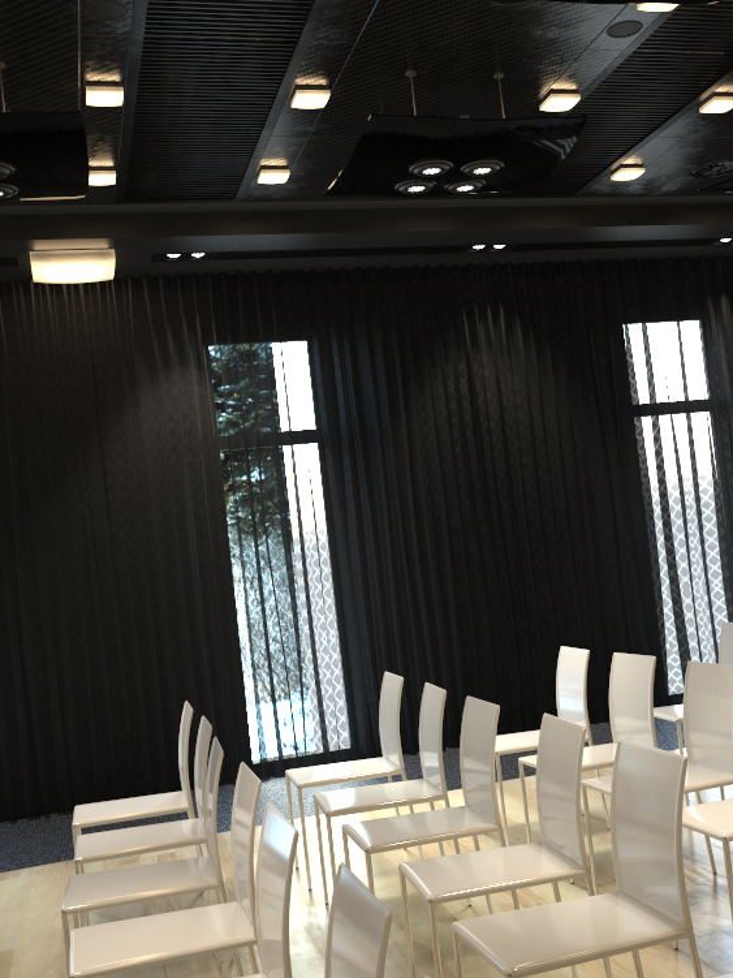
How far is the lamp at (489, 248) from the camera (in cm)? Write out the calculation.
Endpoints: (463, 248), (515, 247)
True size ≈ 36.7 cm
Size in pixels = √((515 − 463)² + (248 − 247)²) = 52 px
Focal length ≈ 1150 px
Distance from the camera = focal length × true size / size in pixels = 1150 × 36.7 / 52 = 811.6 cm
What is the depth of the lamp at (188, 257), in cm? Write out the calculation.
Endpoints: (152, 257), (216, 255)
True size ≈ 41.5 cm
Size in pixels = √((216 − 152)² + (257 − 255)²) = 64 px
Distance from the camera = focal length × true size / size in pixels = 1150 × 41.5 / 64 = 745.7 cm
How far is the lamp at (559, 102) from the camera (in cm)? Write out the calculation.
Endpoints: (542, 100), (579, 100)
True size ≈ 19.1 cm
Size in pixels = 579 − 542 = 37 px
Distance from the camera = focal length × true size / size in pixels = 1150 × 19.1 / 37 = 593.6 cm
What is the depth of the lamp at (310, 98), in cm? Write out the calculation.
Endpoints: (292, 97), (329, 99)
True size ≈ 17.8 cm
Size in pixels = √((329 − 292)² + (99 − 97)²) = 37 px
Distance from the camera = focal length × true size / size in pixels = 1150 × 17.8 / 37 = 553.2 cm
